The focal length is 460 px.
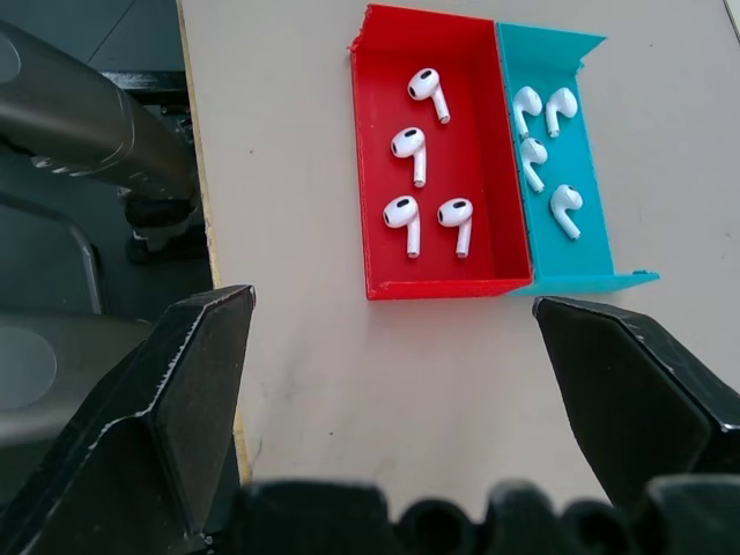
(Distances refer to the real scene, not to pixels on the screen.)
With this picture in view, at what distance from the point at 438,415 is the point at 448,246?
8.6 cm

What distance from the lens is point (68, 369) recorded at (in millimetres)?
316

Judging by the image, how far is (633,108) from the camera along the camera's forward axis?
0.976 ft

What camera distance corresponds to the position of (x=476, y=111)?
26.1 cm

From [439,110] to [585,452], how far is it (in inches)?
8.31

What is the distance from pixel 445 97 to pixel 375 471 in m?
0.205

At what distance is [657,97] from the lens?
1.001 feet

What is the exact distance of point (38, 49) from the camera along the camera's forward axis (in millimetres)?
371

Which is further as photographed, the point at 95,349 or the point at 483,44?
the point at 95,349

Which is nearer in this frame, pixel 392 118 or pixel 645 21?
pixel 392 118

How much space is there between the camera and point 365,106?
0.252 m

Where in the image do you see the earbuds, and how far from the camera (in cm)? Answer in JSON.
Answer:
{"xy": [417, 156], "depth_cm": 24.4}

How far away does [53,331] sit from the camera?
32.4 centimetres

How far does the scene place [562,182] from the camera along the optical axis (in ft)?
0.876

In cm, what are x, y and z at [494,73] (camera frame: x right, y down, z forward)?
(7.1, -11.1, 24.8)

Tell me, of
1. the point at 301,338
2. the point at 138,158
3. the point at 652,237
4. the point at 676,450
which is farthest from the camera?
the point at 138,158

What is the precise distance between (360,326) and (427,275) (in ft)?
0.143

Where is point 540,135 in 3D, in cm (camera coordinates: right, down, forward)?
(10.5, -8.4, 27.1)
